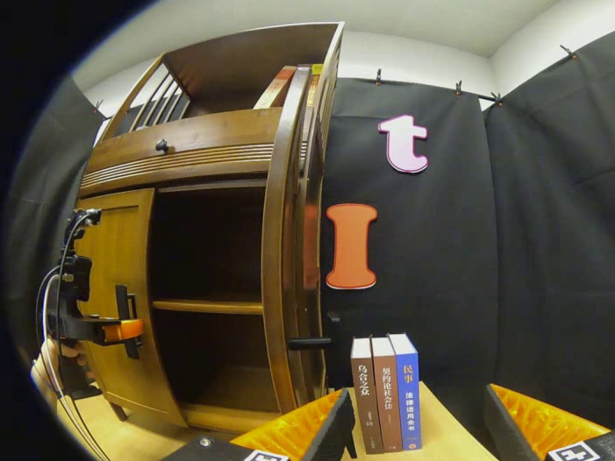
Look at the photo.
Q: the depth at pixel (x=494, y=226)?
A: 90.4 cm.
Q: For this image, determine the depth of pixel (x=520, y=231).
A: 78.8 cm.
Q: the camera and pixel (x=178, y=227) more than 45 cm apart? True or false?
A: True.
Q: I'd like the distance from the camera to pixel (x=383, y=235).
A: 96.1 cm.
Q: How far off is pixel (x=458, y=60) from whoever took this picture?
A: 173.0 cm.
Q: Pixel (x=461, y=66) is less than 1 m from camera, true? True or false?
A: False.
